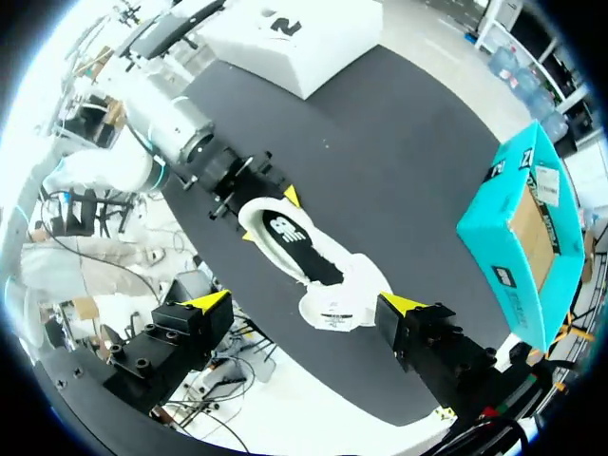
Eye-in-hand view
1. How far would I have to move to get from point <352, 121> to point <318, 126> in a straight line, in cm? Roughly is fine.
7 centimeters
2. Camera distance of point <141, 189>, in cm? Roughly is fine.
29 centimeters
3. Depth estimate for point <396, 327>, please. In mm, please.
84 millimeters
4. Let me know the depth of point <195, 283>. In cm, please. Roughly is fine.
98 centimeters
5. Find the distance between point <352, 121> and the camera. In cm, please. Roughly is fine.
36 centimeters
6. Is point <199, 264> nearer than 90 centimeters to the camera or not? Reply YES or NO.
NO
